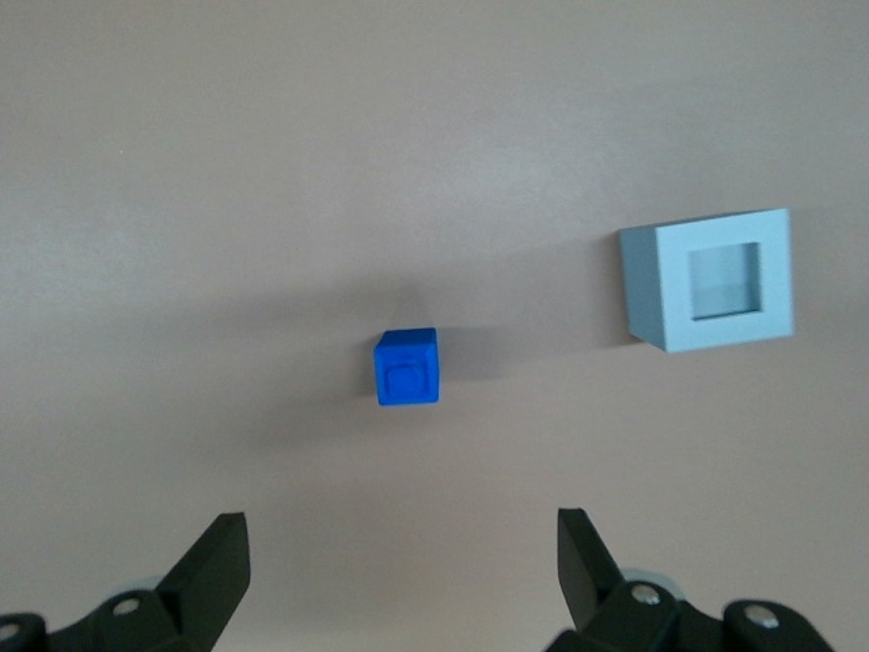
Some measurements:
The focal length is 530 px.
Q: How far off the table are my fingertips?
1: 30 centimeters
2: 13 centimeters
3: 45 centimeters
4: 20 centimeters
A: 1
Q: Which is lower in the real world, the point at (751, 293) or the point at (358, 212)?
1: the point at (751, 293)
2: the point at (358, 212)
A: 2
